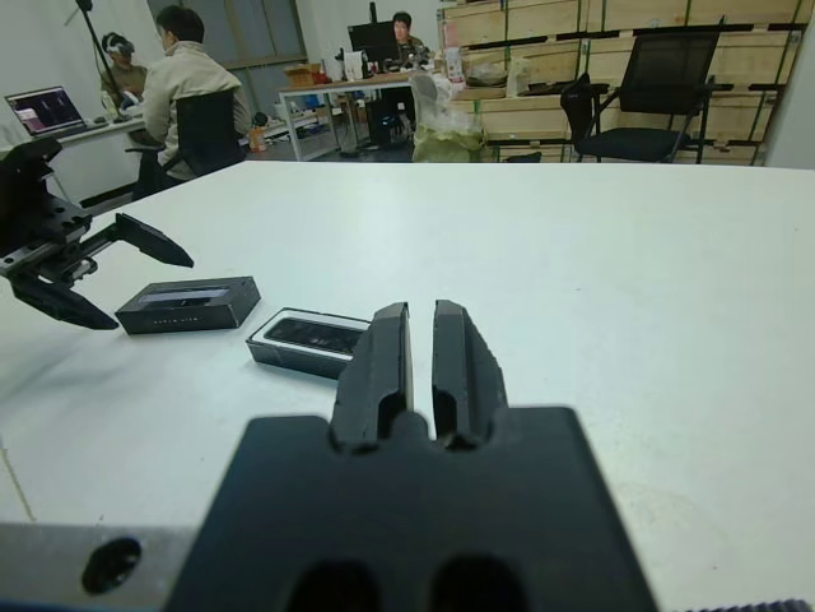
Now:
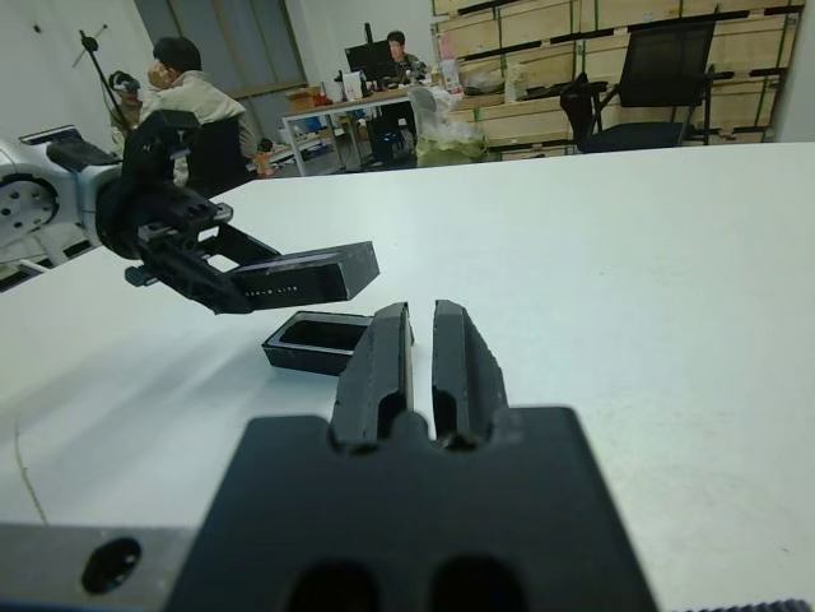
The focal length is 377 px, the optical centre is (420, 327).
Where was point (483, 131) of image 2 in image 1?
[482, 124]
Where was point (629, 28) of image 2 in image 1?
[635, 32]
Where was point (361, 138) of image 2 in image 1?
[358, 119]
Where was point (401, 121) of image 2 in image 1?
[400, 105]
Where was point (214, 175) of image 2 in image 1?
[204, 149]
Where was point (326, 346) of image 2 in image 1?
[311, 346]
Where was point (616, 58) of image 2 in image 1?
[620, 61]
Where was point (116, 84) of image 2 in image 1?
[109, 46]
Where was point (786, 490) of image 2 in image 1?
[723, 513]
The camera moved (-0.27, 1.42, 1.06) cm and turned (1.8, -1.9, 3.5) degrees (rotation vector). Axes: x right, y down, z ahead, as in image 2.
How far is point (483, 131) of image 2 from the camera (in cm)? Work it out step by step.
Same point in image 1: (482, 124)
Lens distortion: small
With the camera's turn undone = (482, 124) rotated by (-1.8, 1.9, -3.5) degrees = (482, 134)
Parallax in y = 134 - 131 = 3 px, too small to triangulate
Depth by eye ~ 260.1 cm
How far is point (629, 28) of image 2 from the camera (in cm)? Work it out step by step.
Same point in image 1: (635, 32)
Lens distortion: small
With the camera's turn undone = (635, 32) rotated by (-1.8, 1.9, -3.5) degrees = (628, 33)
Parallax in y = 33 - 28 = 5 px, too small to triangulate
Depth by eye ~ 208.4 cm
